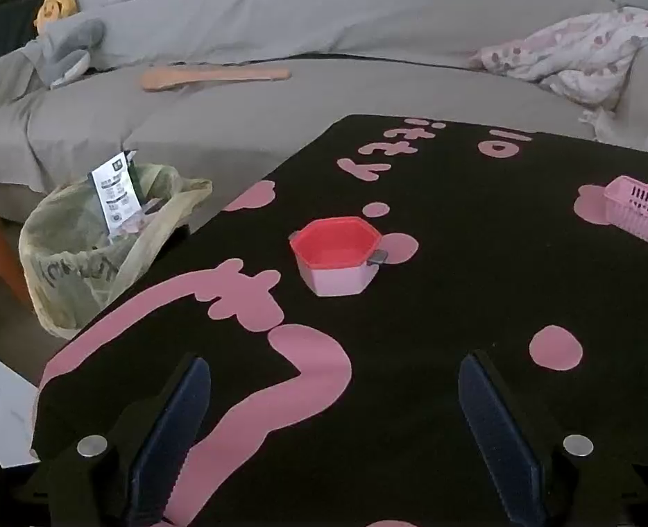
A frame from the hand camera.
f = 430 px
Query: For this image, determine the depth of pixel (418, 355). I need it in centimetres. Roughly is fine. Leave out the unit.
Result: 27
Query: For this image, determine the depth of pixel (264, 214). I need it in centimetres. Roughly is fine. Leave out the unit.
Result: 45
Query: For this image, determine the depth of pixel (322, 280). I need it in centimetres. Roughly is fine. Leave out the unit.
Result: 32
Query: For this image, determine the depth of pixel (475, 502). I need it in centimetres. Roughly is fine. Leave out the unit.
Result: 18
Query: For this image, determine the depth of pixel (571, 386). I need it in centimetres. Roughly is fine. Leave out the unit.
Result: 23
